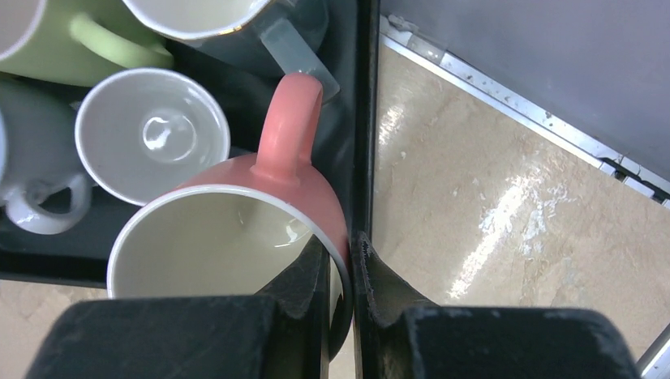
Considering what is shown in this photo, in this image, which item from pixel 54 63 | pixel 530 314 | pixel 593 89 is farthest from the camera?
pixel 593 89

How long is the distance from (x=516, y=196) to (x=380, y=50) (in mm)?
134

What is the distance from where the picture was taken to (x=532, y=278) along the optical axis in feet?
0.768

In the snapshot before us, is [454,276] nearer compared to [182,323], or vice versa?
[182,323]

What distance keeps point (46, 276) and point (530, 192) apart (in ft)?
1.180

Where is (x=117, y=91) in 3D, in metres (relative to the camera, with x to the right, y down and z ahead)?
(-0.111, -0.050, 0.182)

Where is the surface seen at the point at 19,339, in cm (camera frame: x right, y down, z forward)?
(-27.4, 13.1, 30.9)

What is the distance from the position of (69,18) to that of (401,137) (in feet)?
0.633

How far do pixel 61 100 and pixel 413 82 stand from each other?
23.2 centimetres

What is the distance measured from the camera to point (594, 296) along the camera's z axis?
8.99 inches

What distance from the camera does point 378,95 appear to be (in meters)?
0.242

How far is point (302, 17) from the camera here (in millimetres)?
182

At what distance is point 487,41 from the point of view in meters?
0.231

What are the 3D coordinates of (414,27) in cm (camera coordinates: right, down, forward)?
(5.8, -11.9, 25.8)

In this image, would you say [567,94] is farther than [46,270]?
No

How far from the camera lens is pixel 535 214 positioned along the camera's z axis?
230 millimetres

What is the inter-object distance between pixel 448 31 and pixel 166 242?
22.3cm

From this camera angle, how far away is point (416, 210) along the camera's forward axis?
24.3 centimetres

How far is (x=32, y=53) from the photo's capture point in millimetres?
177

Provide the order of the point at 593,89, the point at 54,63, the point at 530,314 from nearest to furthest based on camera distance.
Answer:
1. the point at 530,314
2. the point at 54,63
3. the point at 593,89

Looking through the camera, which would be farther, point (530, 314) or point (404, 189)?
point (404, 189)

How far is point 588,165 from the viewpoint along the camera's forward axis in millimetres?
223

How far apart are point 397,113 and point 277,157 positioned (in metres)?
0.148
